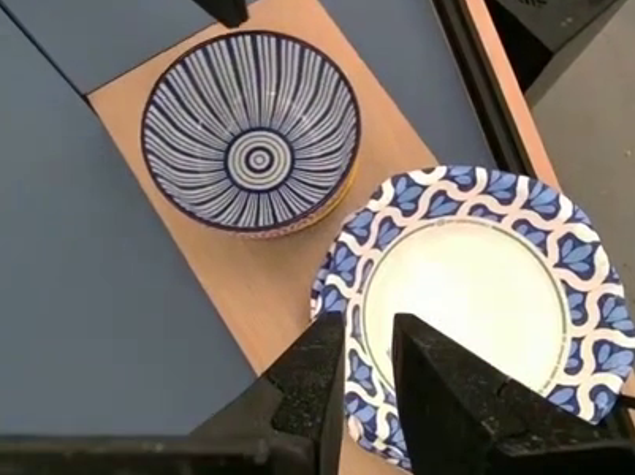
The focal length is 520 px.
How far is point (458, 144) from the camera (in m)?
0.44
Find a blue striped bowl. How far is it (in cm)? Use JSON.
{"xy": [249, 114], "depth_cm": 32.6}
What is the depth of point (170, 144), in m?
0.30
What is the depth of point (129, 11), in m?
0.47
